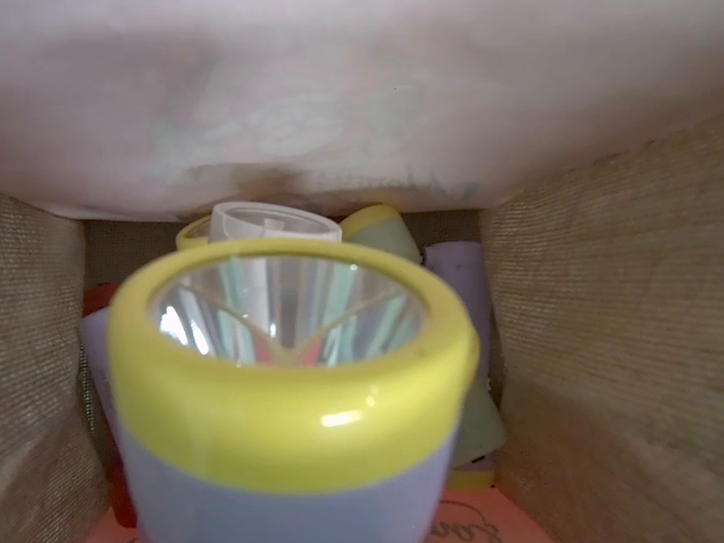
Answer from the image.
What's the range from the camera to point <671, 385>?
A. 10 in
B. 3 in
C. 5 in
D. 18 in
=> C
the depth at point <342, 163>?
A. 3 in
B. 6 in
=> B
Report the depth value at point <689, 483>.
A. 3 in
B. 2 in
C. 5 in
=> C
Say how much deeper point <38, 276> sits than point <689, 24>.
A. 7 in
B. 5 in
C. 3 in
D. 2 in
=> C
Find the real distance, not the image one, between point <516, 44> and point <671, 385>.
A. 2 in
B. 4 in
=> B
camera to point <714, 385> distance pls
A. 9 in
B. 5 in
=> B
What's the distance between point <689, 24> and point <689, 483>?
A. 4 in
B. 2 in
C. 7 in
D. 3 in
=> A
